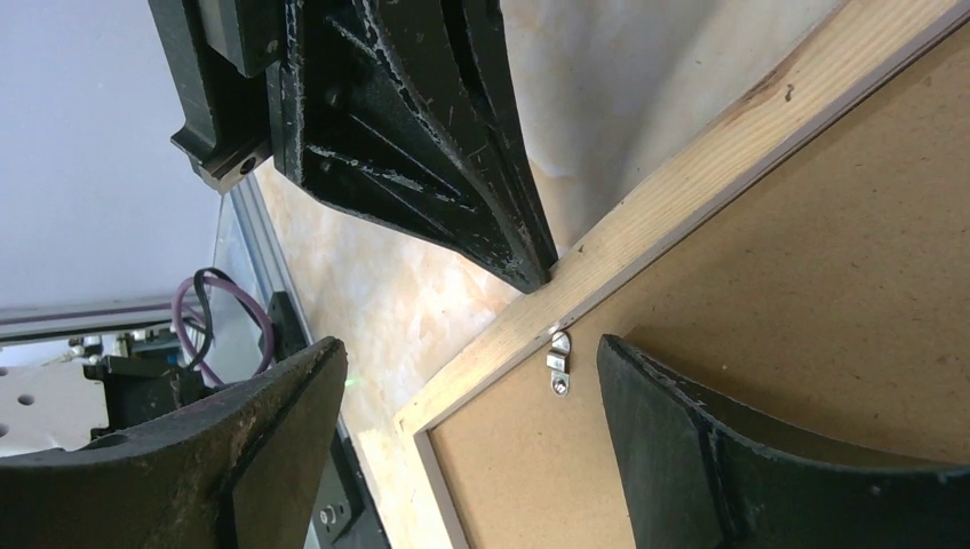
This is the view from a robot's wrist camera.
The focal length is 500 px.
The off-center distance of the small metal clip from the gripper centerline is 0.03 m right.
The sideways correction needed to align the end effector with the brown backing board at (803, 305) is 0.07 m right.
